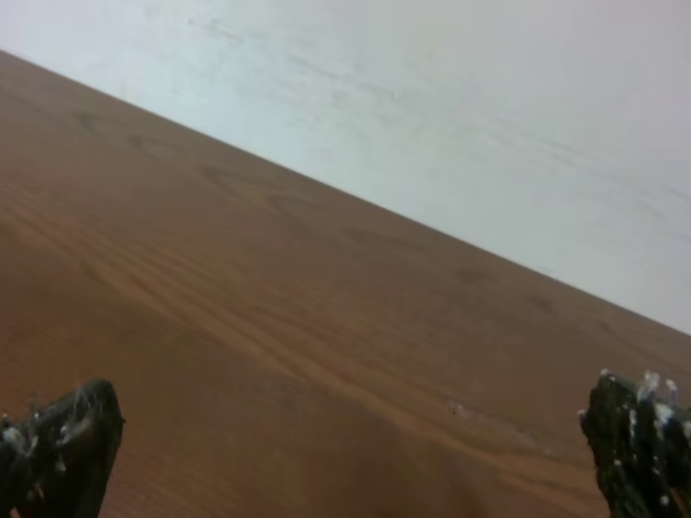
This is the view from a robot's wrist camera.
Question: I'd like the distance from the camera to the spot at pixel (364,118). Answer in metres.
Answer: 0.598 m

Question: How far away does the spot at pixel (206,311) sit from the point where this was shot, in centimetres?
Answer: 36.8 cm

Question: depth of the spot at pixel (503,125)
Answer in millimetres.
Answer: 550 mm

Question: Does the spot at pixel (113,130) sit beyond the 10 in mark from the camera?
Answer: Yes

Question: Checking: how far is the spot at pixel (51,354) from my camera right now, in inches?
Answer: 11.6 in

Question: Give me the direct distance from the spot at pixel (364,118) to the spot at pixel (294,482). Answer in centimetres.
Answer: 45.5 cm

